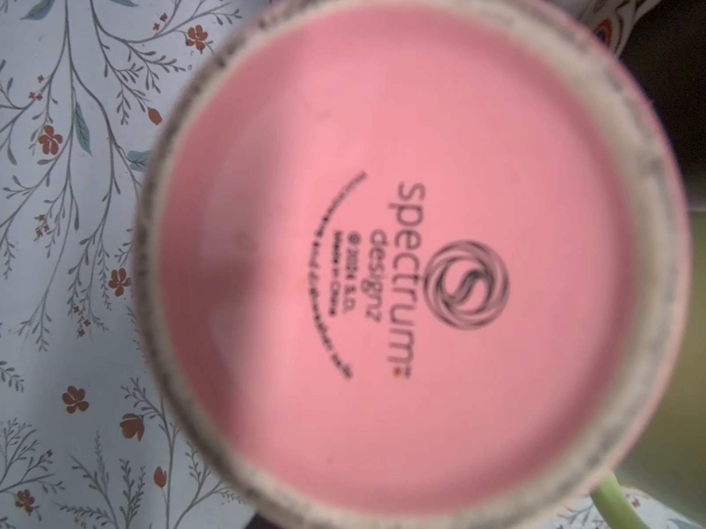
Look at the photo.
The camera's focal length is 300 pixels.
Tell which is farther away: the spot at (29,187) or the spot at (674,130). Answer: The spot at (29,187).
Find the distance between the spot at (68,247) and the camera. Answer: About 18.1 centimeters.
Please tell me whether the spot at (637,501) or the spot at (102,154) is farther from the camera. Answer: The spot at (102,154).
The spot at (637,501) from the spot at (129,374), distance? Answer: About 28.5 centimeters.
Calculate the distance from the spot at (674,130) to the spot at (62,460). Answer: About 33.1 centimeters.
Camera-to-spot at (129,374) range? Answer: About 18.0 centimeters.
